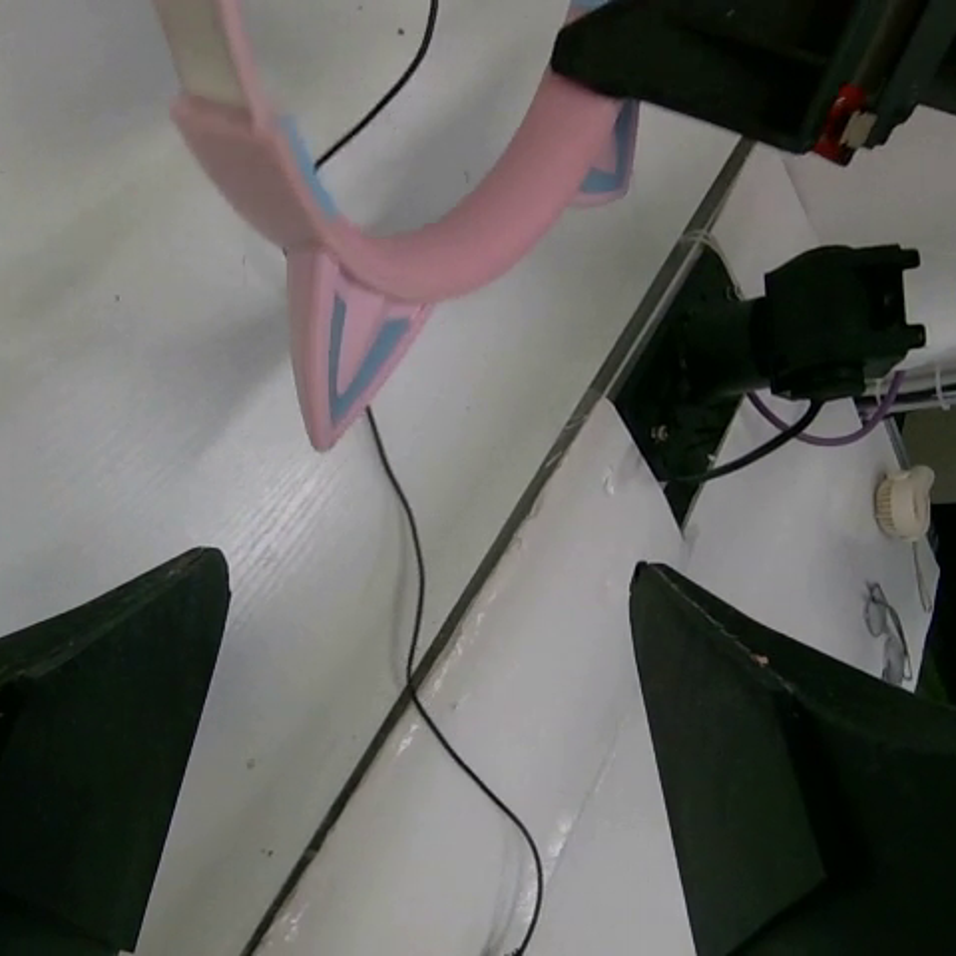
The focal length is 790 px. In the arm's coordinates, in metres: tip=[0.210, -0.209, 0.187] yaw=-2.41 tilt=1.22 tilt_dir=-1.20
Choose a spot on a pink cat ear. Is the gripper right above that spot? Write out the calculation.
Pink cat ear: at (341, 343)
Where the gripper would land: (95, 597)
Error right in the picture: about 0.011 m
Error up in the picture: about 0.061 m
Picture right, in the arm's axes = (cos(yaw), sin(yaw)) = (cos(-2.41), sin(-2.41)) = (-0.744, -0.668)
Picture up, in the arm's axes = (-sin(yaw), cos(yaw)) = (0.668, -0.744)
Move = error right * picture right + error up * picture up = 0.011 * (-0.744, -0.668) + 0.061 * (0.668, -0.744) = (0.033, -0.053) m
Goal = tip + move = (0.210, -0.209) + (0.033, -0.053) = (0.243, -0.262) m
Distance to move = sqrt(0.033^2 + (-0.053)^2) = 0.062 m
Lined up (within 0.02 m)? 0.062 >= 0.02, so no
